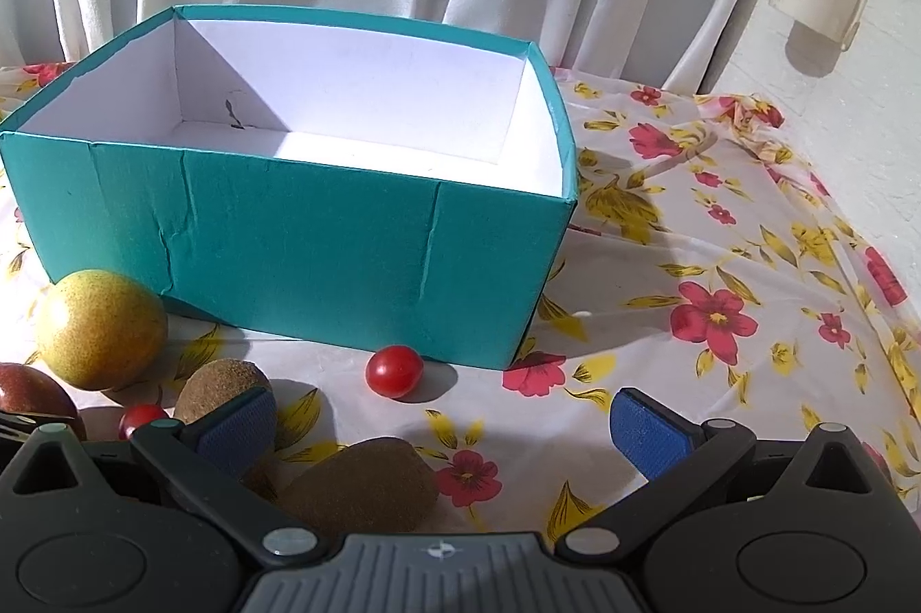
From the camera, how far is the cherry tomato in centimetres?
23.3cm

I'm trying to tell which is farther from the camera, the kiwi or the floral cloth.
The floral cloth

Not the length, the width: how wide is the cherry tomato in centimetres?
2.7cm

